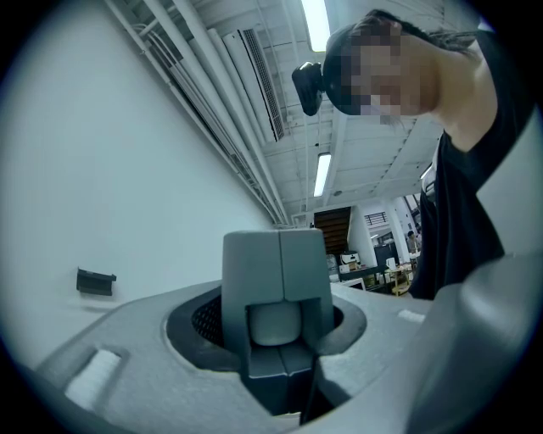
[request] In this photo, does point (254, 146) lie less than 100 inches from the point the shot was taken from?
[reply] yes
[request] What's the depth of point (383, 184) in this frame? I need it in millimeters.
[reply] roughly 2766 millimeters
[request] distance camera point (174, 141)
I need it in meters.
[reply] roughly 0.851 meters
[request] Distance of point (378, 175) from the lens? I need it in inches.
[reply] roughly 100.4 inches
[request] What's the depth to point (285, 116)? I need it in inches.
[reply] roughly 55.6 inches
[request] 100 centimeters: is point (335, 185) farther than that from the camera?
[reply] yes
